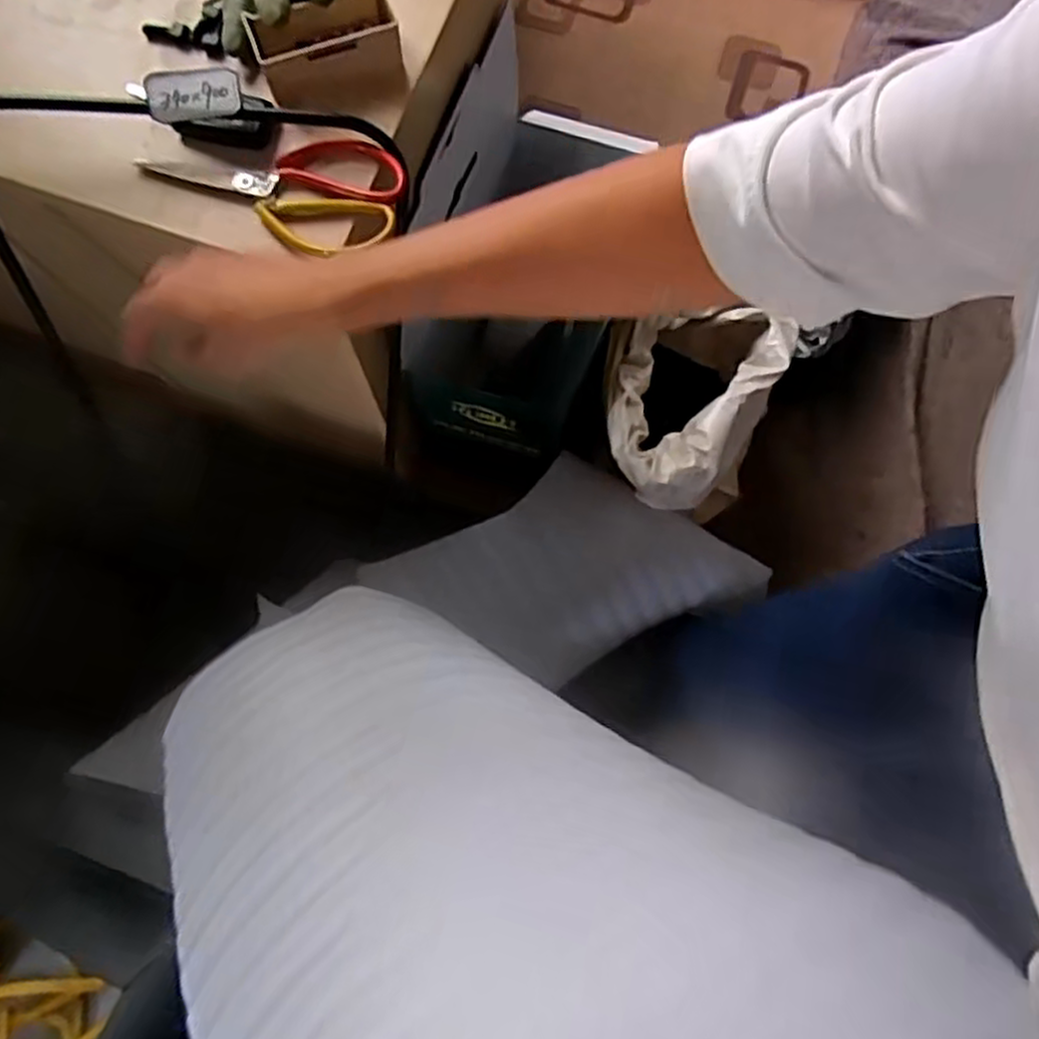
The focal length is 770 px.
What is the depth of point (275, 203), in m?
0.570
